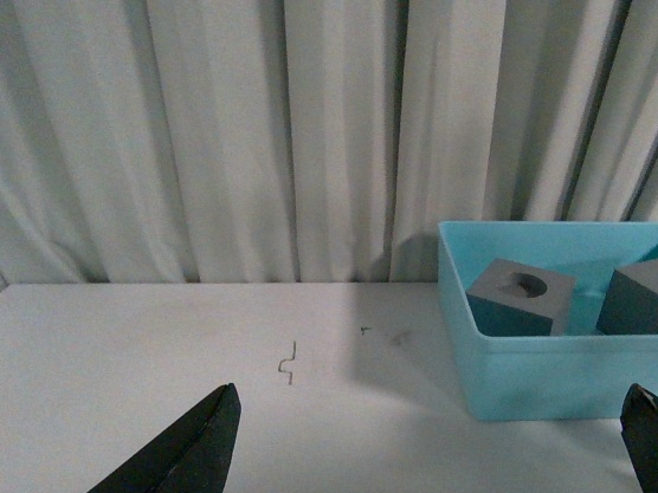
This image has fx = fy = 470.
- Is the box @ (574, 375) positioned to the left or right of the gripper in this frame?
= right
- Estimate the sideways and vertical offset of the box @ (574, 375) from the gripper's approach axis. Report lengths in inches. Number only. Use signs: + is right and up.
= (6, -8)
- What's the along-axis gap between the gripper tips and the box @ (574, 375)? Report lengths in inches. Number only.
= 9
